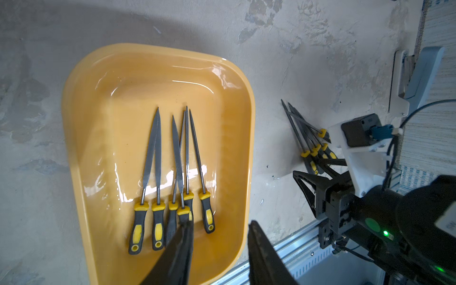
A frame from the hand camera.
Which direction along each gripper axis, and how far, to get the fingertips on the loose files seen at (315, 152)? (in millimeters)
right 187, down 79, forward 211
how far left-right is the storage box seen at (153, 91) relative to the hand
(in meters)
left 0.082
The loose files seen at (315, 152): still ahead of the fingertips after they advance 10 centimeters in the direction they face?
Yep.
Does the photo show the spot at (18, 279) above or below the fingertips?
Below.
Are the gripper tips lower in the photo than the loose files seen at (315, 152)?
Yep.
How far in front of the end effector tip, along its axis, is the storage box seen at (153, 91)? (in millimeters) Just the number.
132
